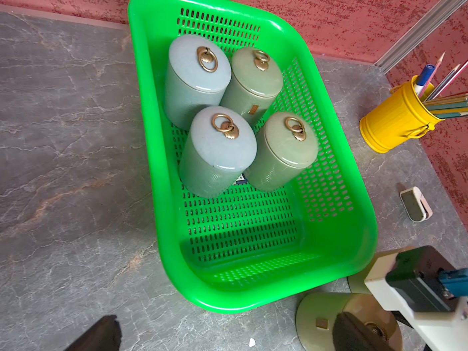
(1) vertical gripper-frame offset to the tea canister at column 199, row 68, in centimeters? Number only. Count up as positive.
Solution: 9.6
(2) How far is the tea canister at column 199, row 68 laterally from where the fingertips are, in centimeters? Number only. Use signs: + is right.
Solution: -3.1
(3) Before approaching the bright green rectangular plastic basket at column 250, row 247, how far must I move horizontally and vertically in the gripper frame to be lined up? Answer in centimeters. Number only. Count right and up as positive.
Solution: 3.4, -11.1
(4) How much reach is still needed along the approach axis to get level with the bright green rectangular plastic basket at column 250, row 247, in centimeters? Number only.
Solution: 18.9
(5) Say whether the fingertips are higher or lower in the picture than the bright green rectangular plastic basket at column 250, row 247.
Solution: lower
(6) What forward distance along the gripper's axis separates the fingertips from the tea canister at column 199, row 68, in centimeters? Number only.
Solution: 23.7
